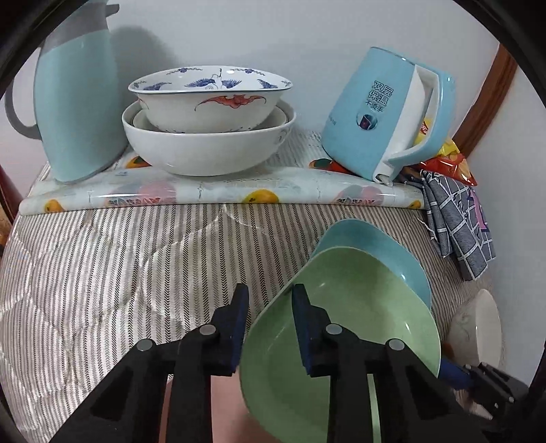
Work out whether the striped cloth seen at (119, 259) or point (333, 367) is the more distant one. The striped cloth seen at (119, 259)
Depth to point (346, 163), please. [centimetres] 28.1 cm
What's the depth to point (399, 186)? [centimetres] 26.9 cm
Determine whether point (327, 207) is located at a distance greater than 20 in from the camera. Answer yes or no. No
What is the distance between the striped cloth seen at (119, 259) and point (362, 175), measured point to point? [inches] 12.5 in
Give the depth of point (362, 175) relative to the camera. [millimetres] 276 mm
